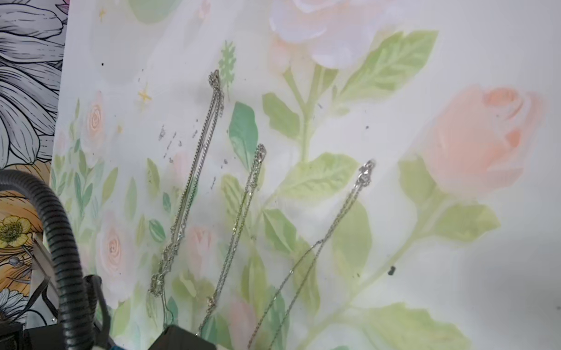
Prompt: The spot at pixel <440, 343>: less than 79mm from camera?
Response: no

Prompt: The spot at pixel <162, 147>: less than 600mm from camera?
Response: yes

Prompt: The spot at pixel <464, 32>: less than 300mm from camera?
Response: yes

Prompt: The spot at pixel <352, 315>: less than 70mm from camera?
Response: no

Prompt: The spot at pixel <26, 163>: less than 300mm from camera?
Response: no

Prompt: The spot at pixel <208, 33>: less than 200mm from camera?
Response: no

